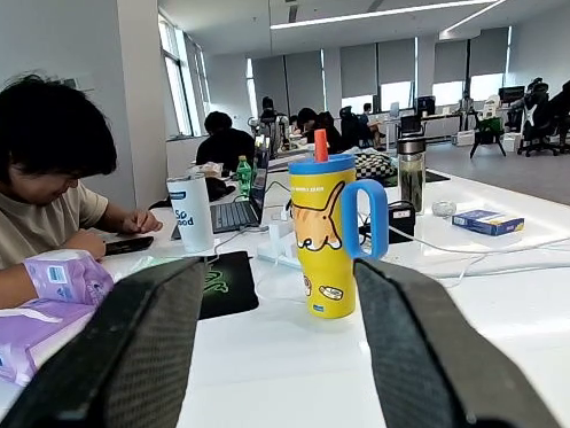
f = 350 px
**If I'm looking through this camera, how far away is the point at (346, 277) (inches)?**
About 17.7 in.

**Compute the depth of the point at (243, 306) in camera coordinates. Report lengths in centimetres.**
About 51.9 cm.

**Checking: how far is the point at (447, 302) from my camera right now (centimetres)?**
It's 6.7 cm away.

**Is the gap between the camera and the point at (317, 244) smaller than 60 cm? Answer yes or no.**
Yes

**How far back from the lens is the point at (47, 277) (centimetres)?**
About 47.7 cm.

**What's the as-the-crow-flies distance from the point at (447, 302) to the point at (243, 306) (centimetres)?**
Somewhere around 47.8 cm.

